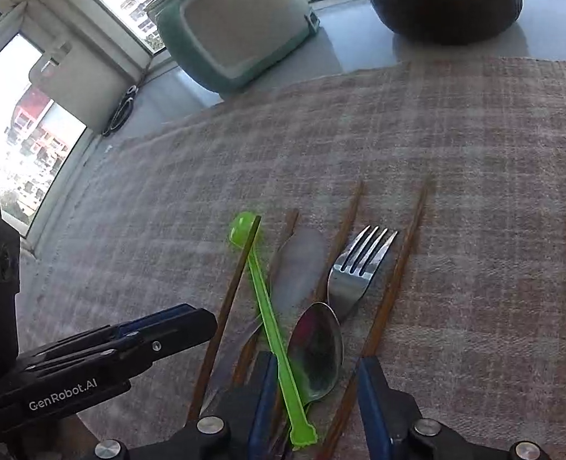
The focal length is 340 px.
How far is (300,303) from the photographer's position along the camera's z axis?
7.87 inches

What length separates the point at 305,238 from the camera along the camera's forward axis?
0.222m

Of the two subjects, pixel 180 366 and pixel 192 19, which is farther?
pixel 192 19

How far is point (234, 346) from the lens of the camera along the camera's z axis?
0.210 meters

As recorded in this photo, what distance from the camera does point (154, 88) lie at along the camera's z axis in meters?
0.613

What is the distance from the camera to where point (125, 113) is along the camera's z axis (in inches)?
24.17

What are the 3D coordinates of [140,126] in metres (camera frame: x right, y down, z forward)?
(-0.242, -0.180, 0.528)

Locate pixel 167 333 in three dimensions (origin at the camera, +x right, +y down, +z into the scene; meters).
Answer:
(-0.062, 0.053, 0.167)

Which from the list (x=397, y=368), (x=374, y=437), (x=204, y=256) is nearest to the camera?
(x=374, y=437)

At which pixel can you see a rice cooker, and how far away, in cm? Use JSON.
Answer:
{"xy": [232, 21], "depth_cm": 31.7}

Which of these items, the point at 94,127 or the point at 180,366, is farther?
the point at 94,127

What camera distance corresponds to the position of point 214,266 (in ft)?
0.838

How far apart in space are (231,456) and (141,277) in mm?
265

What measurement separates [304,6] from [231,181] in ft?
0.817

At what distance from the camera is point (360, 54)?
306 mm

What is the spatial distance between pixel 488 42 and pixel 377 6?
0.105m

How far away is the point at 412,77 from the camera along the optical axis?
0.249 m

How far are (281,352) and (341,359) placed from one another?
1.38 inches
